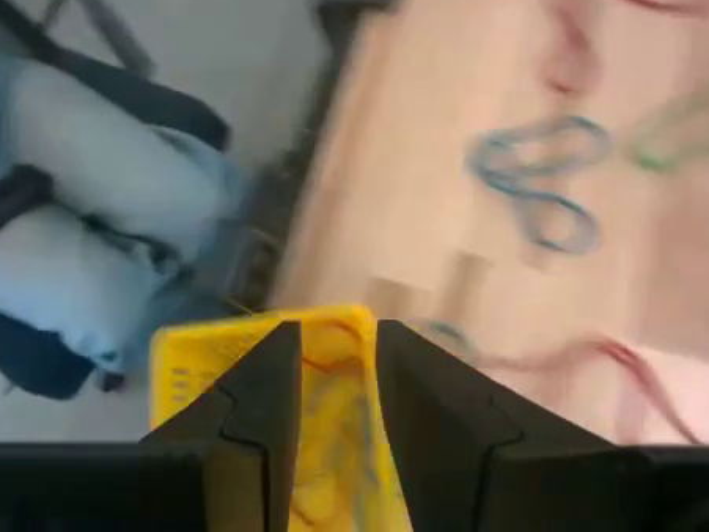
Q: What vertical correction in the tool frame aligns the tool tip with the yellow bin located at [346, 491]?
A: 0.153 meters down.
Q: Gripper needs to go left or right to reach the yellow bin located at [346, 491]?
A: Right.
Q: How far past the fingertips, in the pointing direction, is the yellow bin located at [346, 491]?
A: 0.107 meters.
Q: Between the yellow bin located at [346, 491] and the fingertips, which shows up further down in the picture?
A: The yellow bin located at [346, 491].
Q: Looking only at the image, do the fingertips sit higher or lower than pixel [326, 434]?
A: Higher.
